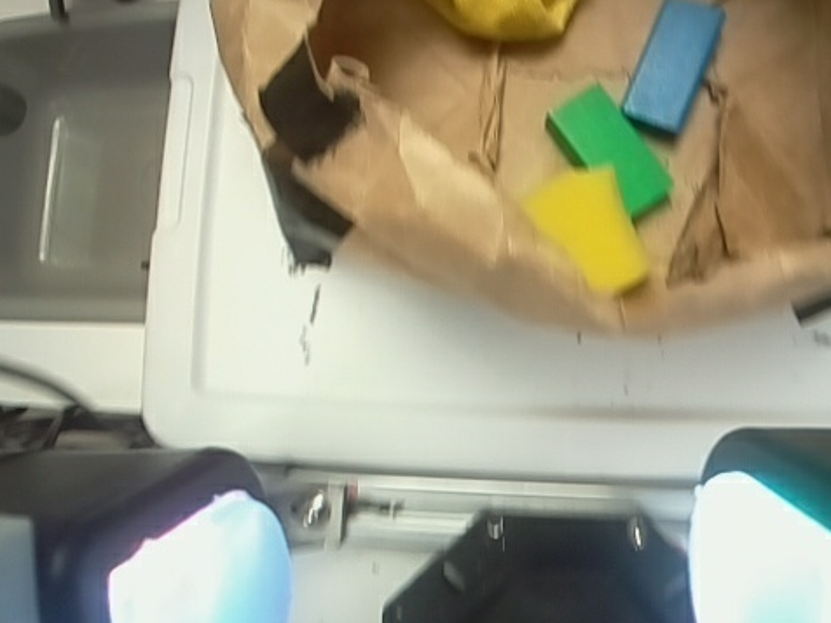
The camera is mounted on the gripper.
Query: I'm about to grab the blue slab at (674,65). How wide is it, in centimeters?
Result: 3.0 centimeters.
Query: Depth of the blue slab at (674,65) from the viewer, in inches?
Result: 10.3 inches.
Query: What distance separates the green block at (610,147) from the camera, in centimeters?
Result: 26.3 centimeters.
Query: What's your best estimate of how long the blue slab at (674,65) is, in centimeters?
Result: 6.5 centimeters.
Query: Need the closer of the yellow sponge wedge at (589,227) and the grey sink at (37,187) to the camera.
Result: The yellow sponge wedge.
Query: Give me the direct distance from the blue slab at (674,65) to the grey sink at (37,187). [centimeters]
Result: 34.4 centimeters.
